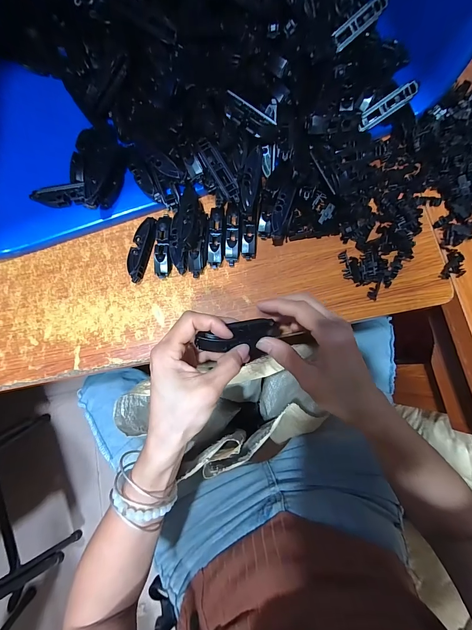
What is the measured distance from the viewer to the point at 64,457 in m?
0.873

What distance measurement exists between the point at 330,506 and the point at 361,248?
1.069 feet

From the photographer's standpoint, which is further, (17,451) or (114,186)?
(17,451)

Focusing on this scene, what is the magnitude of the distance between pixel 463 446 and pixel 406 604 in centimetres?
34.1

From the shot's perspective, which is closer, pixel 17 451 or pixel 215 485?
pixel 215 485

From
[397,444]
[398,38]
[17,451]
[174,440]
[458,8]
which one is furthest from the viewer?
[17,451]

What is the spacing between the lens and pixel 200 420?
217 mm

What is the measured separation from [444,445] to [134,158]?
2.267ft

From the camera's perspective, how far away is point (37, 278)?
1.101ft

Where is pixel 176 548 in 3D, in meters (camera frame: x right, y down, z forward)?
(-0.079, 0.310, 0.370)

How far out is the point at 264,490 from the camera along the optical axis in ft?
1.269

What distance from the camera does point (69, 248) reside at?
13.54 inches

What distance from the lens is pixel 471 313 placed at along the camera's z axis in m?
0.336

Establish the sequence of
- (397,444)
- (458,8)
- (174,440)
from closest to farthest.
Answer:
(174,440), (397,444), (458,8)

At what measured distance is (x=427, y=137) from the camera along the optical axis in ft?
1.156

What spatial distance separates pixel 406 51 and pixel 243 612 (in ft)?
2.101

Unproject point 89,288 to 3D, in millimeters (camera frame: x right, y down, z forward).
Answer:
(-175, -31, 333)

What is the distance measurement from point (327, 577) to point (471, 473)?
37.8 centimetres

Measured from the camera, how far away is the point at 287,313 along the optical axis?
23.9cm

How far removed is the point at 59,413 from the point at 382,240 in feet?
3.253

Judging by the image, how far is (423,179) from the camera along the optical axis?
35.4 centimetres

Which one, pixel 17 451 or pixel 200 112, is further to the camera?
pixel 17 451

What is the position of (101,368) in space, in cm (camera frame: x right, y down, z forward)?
(-15.3, 6.0, 31.6)
